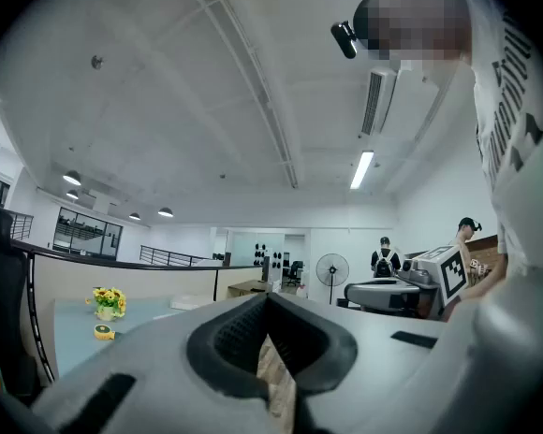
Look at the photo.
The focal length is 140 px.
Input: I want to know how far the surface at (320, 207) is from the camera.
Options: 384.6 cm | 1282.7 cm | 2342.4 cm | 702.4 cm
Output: 384.6 cm
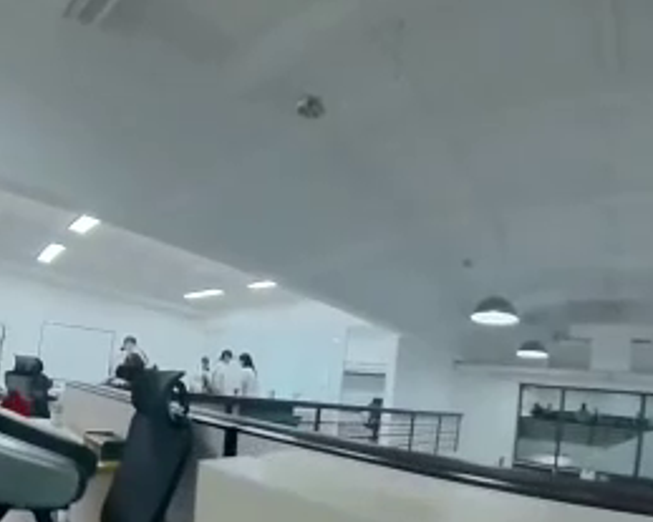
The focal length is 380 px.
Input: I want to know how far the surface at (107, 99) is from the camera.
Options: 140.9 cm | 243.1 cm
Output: 243.1 cm
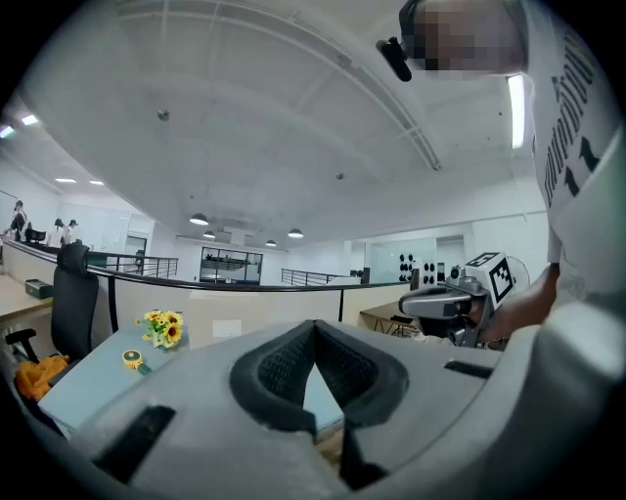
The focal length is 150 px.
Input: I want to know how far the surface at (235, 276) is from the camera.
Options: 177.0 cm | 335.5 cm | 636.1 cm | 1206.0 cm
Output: 636.1 cm
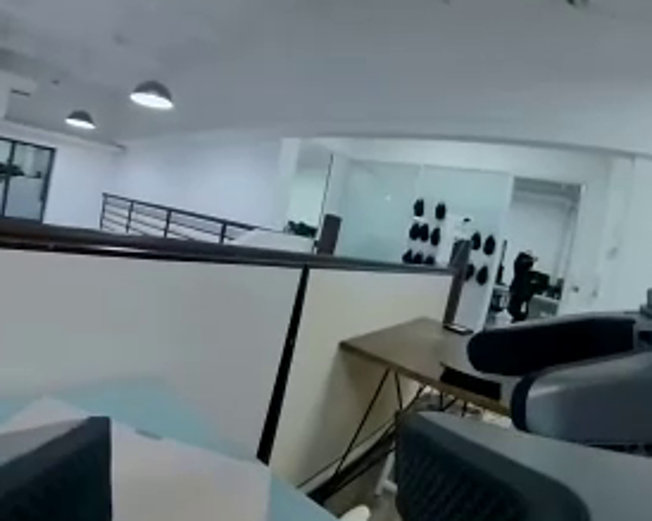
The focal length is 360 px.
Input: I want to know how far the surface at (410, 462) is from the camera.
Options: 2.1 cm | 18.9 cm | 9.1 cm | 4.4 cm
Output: 9.1 cm
